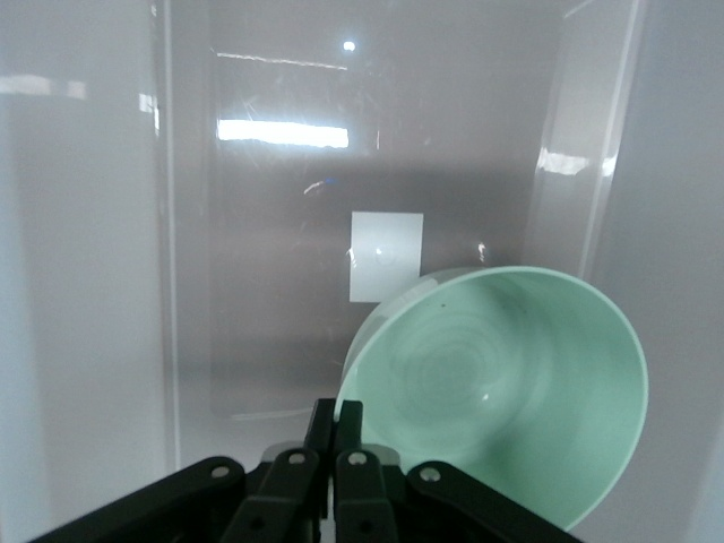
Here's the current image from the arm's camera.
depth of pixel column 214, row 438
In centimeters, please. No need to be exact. 24 centimeters
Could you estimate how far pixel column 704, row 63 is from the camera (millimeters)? 208 millimeters
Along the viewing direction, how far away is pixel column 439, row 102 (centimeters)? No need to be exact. 21 centimeters
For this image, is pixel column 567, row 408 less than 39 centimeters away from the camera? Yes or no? yes
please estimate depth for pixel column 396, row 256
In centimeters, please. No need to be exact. 22 centimeters
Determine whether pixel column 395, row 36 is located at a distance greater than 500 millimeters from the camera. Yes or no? no
